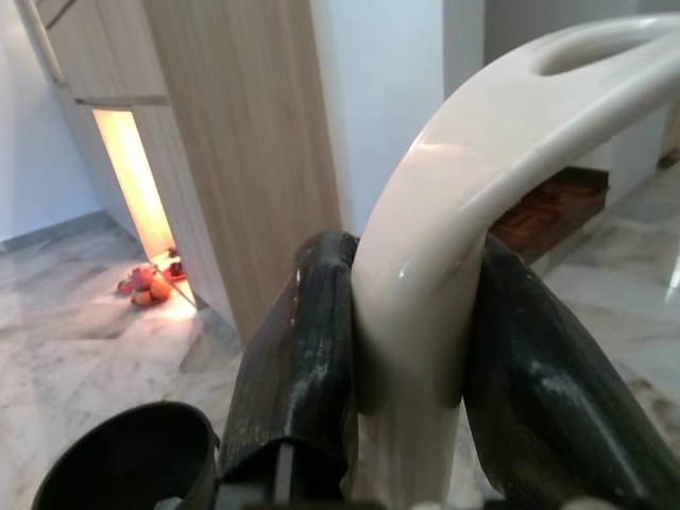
Which has more distance from the camera: pixel (444,477) or pixel (452,310)? -> pixel (444,477)
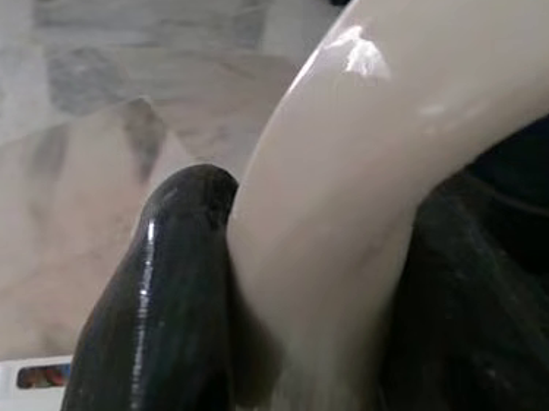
Which has more distance from the camera: pixel (334,303) or pixel (18,198)? -> pixel (18,198)
